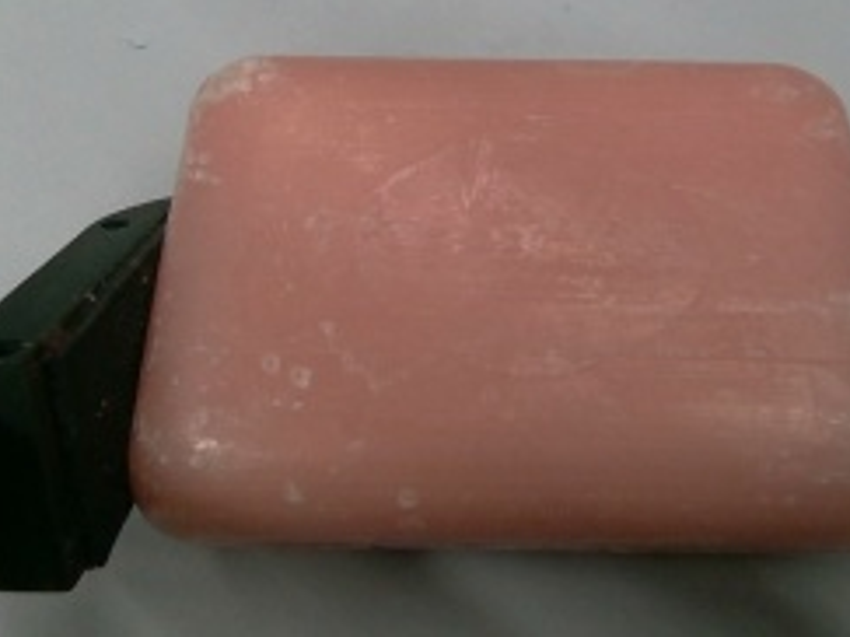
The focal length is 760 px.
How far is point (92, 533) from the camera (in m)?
0.07
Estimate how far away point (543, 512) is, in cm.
6.3
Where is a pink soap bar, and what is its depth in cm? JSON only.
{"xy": [529, 323], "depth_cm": 6.8}
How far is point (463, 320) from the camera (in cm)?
6.9
